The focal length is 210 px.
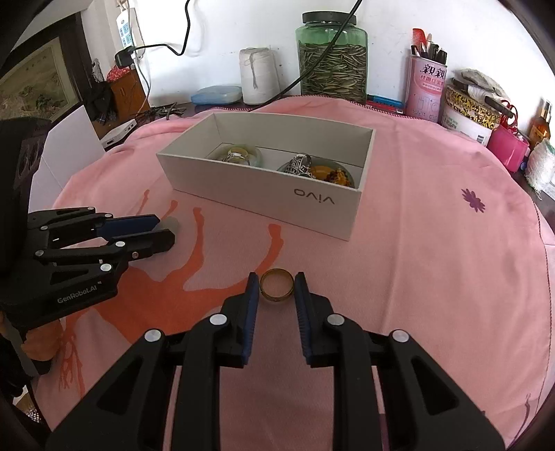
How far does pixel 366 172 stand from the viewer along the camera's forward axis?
120mm

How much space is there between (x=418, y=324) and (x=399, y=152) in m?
0.190

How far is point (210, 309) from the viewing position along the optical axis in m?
0.124

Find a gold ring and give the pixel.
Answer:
[276, 286]

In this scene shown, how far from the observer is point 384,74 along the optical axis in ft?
0.883

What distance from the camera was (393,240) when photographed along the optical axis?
5.44 inches

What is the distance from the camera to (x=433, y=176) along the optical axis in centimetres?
17.6

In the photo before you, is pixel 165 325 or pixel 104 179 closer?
pixel 165 325

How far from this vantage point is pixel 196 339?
6.4cm

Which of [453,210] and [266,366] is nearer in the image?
[266,366]

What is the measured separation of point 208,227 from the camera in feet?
0.551

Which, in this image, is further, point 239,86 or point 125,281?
point 239,86

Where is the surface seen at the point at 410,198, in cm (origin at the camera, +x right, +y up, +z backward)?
(12.0, 2.6, -16.1)

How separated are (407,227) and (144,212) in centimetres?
24.4

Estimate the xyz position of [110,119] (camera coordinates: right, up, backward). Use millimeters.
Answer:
(-1819, 1187, -1577)

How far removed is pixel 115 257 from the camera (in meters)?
0.103

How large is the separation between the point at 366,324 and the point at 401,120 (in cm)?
28.6

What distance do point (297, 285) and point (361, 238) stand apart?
67mm
